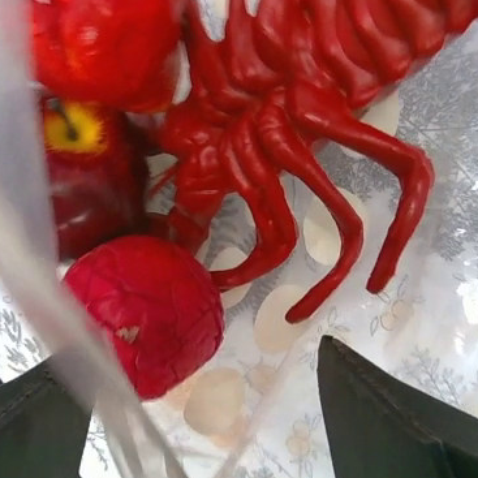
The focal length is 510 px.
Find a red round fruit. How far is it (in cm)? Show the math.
Location: (142, 288)
Edges: (112, 241), (197, 369)
Size in pixels = sqrt((197 - 112)**2 + (369 - 241)**2) = 154 px
True size ~ 5.8 cm
Distance = focal length * true size / size in pixels = 510 * 5.8 / 154 = 19.2 cm
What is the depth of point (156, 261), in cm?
19.0
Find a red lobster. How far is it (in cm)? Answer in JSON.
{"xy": [293, 73], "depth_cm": 15.6}
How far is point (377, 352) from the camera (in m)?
0.24
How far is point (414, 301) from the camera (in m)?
0.23
